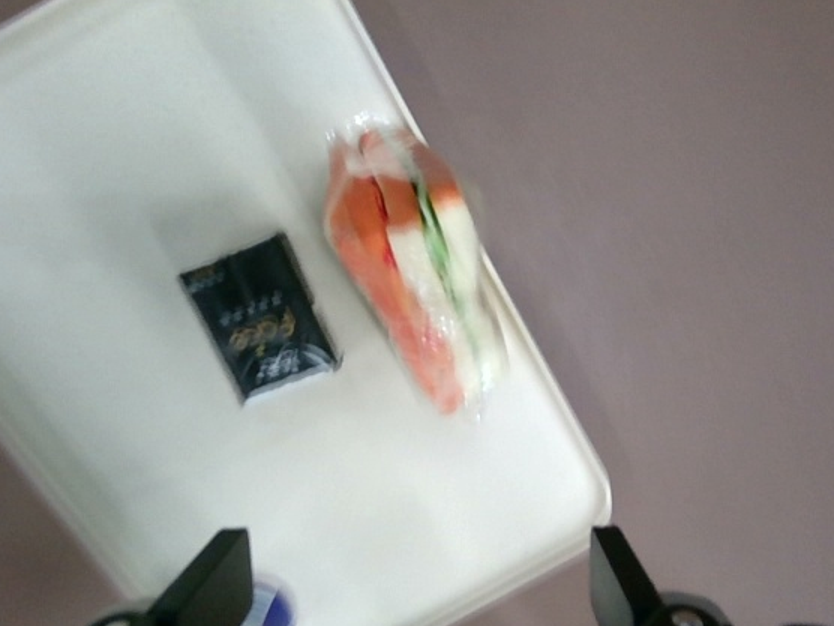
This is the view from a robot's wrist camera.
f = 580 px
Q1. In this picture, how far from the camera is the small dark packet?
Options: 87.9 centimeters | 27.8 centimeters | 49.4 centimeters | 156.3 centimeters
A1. 27.8 centimeters

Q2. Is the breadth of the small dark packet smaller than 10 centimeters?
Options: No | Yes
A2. Yes

